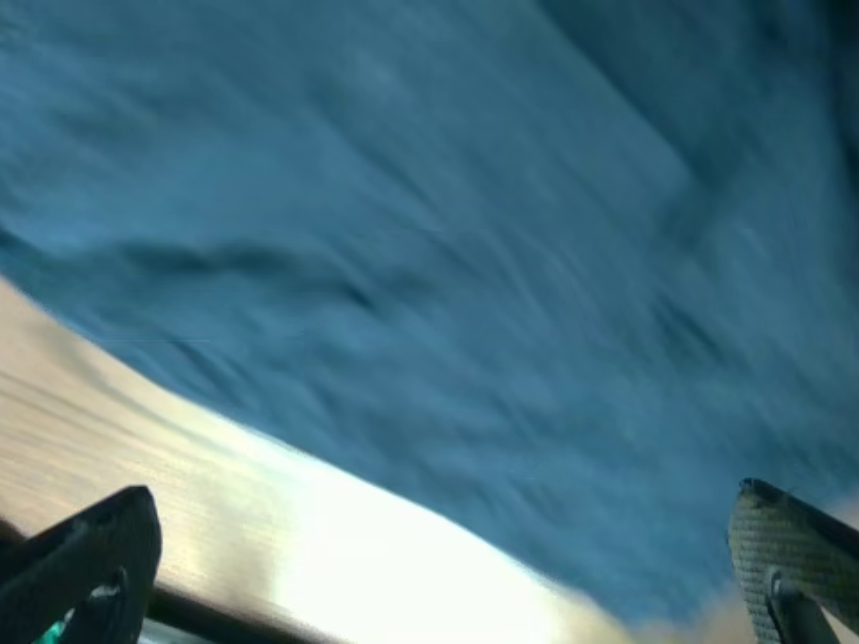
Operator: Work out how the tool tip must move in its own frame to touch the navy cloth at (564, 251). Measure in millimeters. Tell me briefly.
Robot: 47mm right, 2mm up and 142mm forward, relative to the hand.
